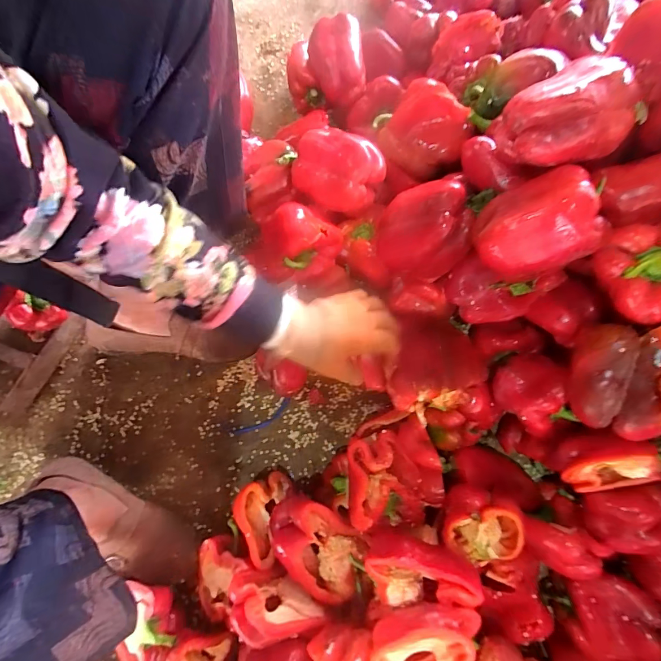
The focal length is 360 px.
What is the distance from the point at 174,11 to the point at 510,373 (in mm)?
464

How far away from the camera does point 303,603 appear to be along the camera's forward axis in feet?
1.357

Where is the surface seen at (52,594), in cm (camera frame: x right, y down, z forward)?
(-24.7, 23.4, 32.3)

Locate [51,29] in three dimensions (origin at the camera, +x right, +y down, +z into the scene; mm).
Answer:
(-177, -191, 231)

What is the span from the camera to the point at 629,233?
35.9 centimetres

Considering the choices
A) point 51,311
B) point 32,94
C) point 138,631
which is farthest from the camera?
point 51,311

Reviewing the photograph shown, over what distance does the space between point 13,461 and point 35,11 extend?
0.567 meters

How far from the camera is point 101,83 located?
250 mm

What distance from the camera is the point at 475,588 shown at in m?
0.358

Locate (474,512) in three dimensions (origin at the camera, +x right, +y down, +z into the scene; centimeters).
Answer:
(16.2, 20.6, 41.1)

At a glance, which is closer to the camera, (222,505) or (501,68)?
(501,68)

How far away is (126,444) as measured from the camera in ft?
1.762

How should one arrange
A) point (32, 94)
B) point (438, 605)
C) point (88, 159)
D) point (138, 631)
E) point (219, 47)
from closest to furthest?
point (32, 94)
point (88, 159)
point (219, 47)
point (438, 605)
point (138, 631)

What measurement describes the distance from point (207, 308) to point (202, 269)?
0.137ft

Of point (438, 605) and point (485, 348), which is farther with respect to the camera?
point (485, 348)

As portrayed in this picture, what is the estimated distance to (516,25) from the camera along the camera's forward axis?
54.1cm

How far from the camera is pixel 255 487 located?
475 millimetres

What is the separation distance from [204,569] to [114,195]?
1.485 ft

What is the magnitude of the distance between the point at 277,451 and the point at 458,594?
11.21 inches

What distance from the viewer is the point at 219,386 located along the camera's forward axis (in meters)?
0.557

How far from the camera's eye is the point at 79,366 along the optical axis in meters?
0.559

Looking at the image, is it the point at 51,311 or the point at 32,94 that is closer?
the point at 32,94

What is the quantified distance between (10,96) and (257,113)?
1.940 feet
